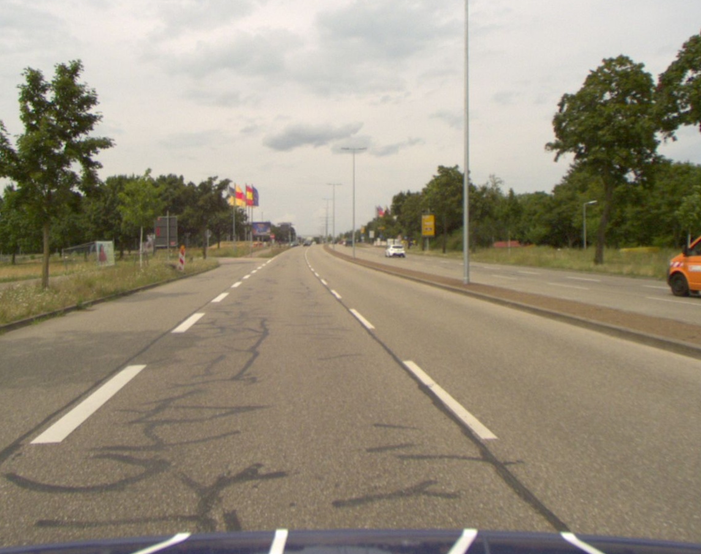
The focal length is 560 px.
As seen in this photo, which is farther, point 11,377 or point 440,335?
point 440,335

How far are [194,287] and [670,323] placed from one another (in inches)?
669

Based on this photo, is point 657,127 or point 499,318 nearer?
point 499,318

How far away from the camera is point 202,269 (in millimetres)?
35875

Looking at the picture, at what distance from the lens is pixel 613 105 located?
3175 centimetres

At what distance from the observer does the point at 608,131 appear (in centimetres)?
3108

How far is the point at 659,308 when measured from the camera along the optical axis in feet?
48.6

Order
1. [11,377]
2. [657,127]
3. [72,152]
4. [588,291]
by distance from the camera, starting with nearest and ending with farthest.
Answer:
[11,377]
[72,152]
[588,291]
[657,127]

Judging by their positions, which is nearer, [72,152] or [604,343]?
[604,343]

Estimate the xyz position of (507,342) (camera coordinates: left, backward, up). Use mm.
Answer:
(-2455, -9512, -1040)

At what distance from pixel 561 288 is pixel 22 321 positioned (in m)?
17.3

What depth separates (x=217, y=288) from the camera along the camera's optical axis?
74.2 feet

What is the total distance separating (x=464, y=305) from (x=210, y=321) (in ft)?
21.1

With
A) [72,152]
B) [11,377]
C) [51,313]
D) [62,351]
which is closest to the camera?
[11,377]

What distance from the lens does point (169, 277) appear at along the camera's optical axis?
2594 cm

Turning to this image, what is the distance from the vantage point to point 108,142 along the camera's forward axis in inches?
636

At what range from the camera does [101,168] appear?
16132mm

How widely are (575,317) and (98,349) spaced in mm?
8870

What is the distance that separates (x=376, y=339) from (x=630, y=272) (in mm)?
24637

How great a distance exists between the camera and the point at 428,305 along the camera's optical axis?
14893 mm

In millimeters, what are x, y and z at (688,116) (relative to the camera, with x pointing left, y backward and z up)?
(-13332, -24113, 6507)

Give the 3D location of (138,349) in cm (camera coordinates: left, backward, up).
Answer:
(367, -918, -123)

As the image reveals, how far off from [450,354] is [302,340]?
2.65 m
